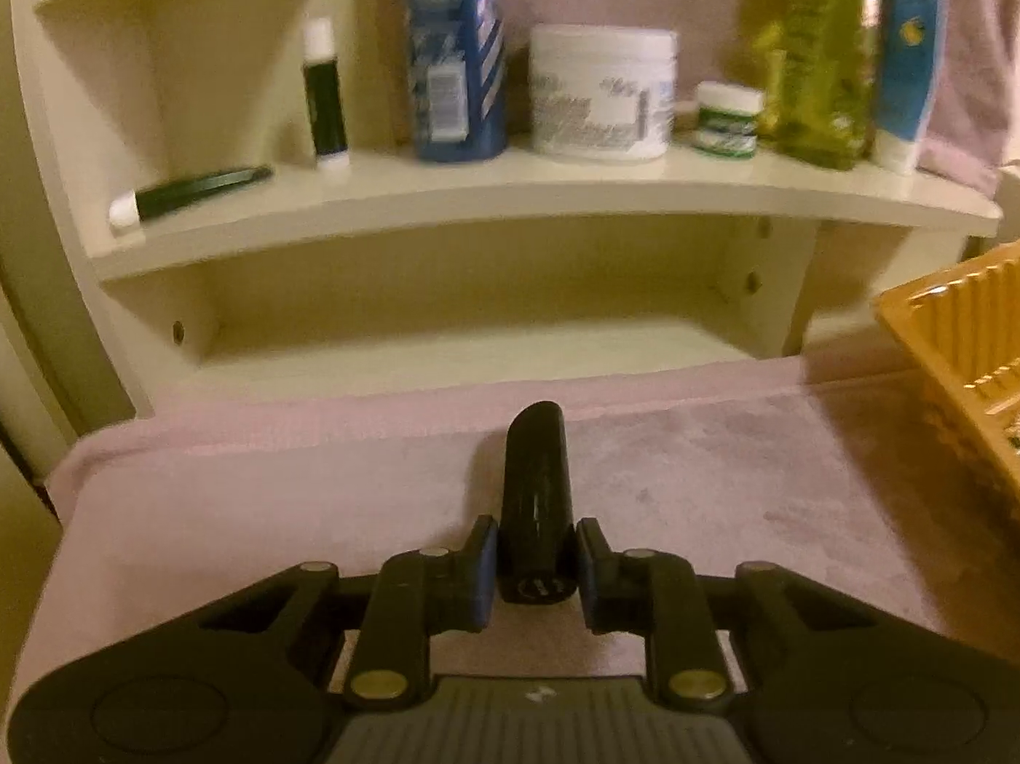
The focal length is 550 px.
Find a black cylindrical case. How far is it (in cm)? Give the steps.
Location: (536, 497)
Endpoints: (502, 503), (571, 503)
Size in pixels = 571 - 502 = 69 px
Real size ≈ 2.0 cm
Depth = focal length * real size / size in pixels = 550 * 2.0 / 69 = 15.9 cm
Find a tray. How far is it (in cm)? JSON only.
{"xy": [991, 344], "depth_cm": 21.5}
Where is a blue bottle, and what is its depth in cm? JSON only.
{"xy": [456, 46], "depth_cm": 17.2}
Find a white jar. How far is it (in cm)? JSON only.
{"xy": [603, 93], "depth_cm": 18.3}
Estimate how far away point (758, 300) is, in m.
0.271
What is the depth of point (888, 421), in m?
0.218
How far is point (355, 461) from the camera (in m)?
0.203
